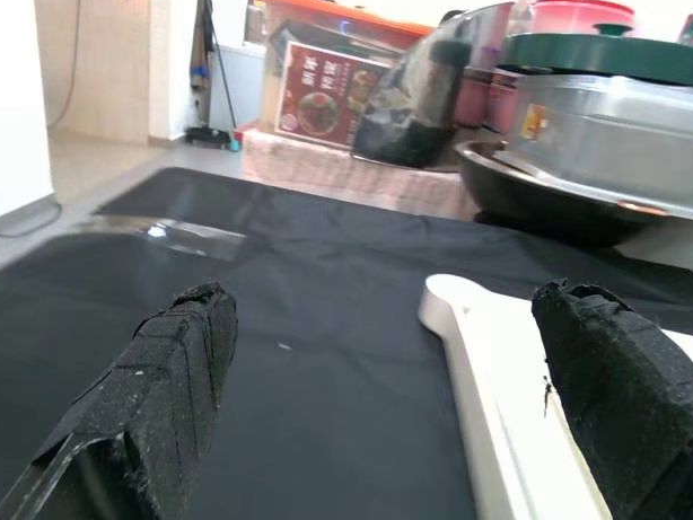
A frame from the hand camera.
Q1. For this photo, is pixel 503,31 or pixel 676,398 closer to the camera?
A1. pixel 676,398

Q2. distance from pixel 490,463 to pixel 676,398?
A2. ~18.2 cm

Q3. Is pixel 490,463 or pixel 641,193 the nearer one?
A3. pixel 490,463

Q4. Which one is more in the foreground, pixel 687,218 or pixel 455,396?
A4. pixel 455,396

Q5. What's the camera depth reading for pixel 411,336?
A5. ~34.1 cm

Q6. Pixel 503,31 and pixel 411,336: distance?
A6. ~75.9 cm

